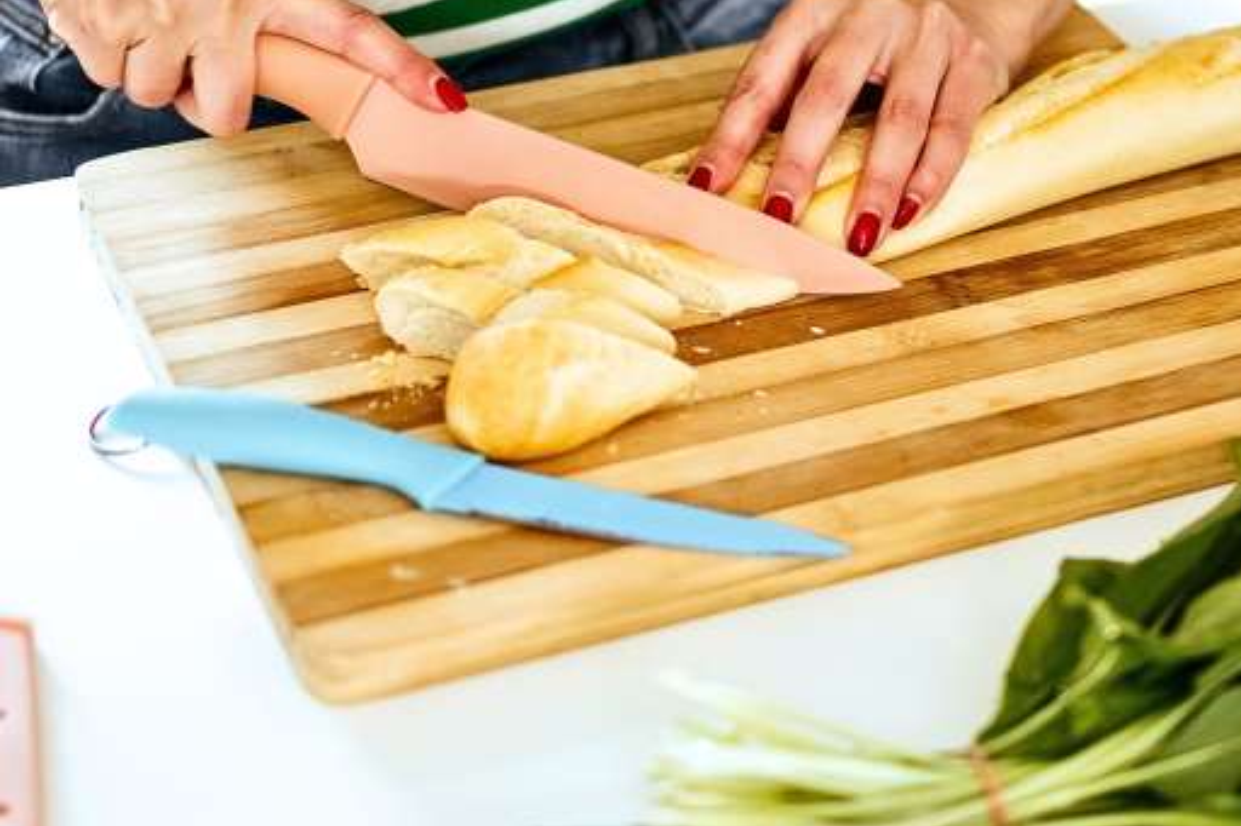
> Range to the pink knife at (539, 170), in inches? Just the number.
45
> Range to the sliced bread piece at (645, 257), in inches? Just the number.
44
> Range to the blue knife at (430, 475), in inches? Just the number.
40
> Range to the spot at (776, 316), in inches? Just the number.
45
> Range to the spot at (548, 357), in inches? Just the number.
41
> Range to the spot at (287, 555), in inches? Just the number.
40
